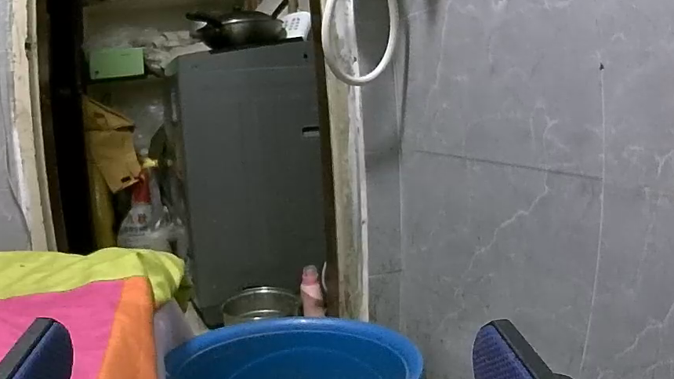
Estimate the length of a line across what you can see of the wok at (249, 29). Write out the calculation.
Actual span ≈ 32.9 cm
Endpoints: (191, 31), (285, 29)
Span in the image = sqrt((285 - 191)^2 + (31 - 29)^2) = 94 px
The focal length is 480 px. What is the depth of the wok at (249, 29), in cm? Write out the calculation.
Distance = focal length * actual span / span in the image = 480 * 32.9 / 94 = 168.0 cm
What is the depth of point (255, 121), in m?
1.407
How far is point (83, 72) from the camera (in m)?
1.957
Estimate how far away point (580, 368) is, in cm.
54.0
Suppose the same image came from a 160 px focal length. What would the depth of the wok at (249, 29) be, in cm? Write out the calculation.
Distance = focal length * actual span / span in the image = 160 * 32.9 / 94 = 56.0 cm
